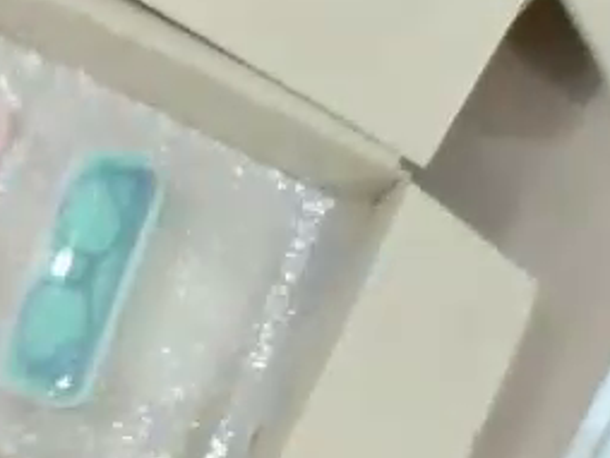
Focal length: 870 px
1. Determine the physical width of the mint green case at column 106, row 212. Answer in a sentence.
To fit around the mint green case at column 106, row 212, the fingers should spread 5.9 centimetres.
